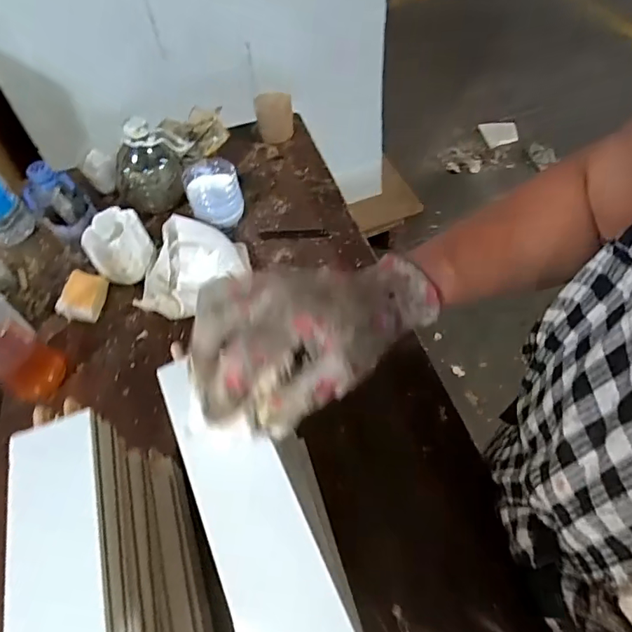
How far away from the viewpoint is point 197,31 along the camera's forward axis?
1200 mm

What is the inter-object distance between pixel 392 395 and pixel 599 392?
0.918ft

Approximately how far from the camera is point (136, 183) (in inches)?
27.18

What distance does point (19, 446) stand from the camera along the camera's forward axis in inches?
12.86

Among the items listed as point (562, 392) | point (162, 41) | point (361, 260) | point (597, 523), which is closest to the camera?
point (597, 523)

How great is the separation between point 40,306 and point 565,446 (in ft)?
2.072

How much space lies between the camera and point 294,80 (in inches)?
59.16

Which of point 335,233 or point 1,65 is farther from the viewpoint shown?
point 1,65

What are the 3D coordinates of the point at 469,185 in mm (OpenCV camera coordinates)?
(534, -456, 1752)

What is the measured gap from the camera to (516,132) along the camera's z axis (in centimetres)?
183.3

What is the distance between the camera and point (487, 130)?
6.095 ft

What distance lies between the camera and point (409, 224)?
1641 millimetres

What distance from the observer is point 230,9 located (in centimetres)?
117.4

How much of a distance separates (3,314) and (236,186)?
0.318 m

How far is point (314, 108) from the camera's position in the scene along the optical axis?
64.07 inches

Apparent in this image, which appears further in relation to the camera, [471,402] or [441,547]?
[471,402]

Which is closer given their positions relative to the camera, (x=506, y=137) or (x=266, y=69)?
(x=266, y=69)

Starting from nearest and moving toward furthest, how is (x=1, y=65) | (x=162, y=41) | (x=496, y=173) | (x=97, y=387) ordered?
(x=97, y=387) → (x=1, y=65) → (x=162, y=41) → (x=496, y=173)

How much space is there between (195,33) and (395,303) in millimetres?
1172

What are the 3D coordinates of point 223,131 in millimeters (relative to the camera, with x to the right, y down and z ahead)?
(-138, -277, 754)

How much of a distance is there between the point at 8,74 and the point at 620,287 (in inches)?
47.35

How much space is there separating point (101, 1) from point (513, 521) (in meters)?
1.284

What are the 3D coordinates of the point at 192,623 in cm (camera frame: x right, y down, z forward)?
(-9.3, 23.0, 37.7)
